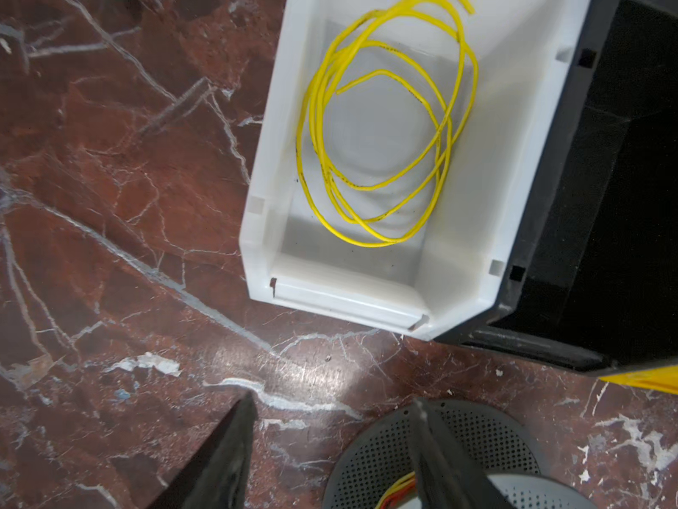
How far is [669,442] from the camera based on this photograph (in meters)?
0.256

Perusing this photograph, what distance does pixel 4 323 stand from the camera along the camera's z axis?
19.8 centimetres

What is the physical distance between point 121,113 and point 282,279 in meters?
0.151

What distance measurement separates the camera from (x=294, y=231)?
20.1cm

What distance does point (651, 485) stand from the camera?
0.262 m

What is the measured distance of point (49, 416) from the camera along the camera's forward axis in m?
0.211

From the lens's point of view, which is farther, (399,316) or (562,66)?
(399,316)

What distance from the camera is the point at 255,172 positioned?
123 millimetres

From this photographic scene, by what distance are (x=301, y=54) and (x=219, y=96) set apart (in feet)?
0.317

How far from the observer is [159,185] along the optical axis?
0.631 ft

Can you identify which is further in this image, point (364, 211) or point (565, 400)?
point (565, 400)

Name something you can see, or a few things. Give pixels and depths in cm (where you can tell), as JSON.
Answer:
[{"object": "cable", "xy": [389, 239]}, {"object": "white bin", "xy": [270, 176], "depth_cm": 12.3}]

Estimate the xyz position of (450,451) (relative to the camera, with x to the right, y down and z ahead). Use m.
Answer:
(0.027, 0.045, 0.070)

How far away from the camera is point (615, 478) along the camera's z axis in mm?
258

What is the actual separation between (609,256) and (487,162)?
130mm

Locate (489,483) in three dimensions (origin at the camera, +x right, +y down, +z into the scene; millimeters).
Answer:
(32, 46, 62)

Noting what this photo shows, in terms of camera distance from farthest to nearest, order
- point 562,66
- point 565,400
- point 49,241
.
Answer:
point 565,400 > point 49,241 > point 562,66

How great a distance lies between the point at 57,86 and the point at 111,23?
0.168 ft
